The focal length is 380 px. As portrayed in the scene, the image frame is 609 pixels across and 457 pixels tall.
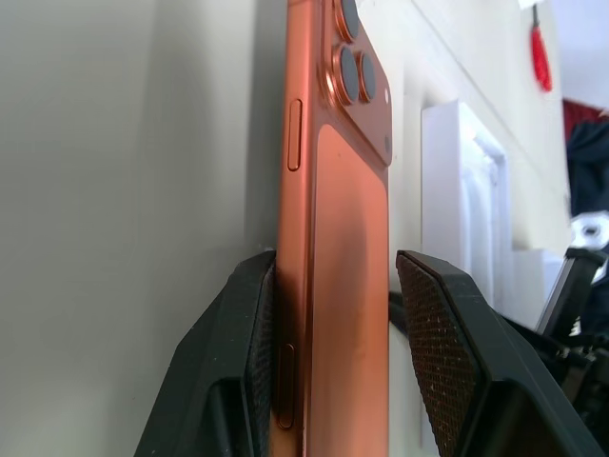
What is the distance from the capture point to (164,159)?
9.0 centimetres

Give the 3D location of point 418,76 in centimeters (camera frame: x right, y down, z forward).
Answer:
(6.7, -9.0, 21.9)

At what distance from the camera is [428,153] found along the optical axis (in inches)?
7.98

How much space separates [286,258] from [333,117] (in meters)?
0.049

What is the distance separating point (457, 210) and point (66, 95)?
6.72 inches

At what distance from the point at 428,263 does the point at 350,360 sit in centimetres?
4.4

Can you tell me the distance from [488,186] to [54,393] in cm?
27.2

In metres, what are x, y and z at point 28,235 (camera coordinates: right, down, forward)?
(-0.052, 0.001, 0.070)

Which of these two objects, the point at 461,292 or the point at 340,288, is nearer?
the point at 461,292

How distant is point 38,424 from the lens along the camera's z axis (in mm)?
70

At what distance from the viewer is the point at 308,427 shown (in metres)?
0.084

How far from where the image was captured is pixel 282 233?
0.315 feet

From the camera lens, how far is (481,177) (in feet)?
0.844

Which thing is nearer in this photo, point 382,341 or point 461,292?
point 461,292

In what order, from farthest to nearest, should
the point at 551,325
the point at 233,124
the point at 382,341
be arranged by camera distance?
the point at 551,325 > the point at 382,341 > the point at 233,124

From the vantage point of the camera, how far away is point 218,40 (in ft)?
0.344

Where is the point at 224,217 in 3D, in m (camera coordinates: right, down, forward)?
(-0.021, -0.003, 0.098)

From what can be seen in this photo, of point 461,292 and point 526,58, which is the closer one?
point 461,292

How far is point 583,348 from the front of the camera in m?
0.164

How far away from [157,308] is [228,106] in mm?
58

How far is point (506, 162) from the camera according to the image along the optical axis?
0.856ft

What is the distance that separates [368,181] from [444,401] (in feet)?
0.294

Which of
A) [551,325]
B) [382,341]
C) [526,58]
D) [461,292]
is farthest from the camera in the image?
[526,58]
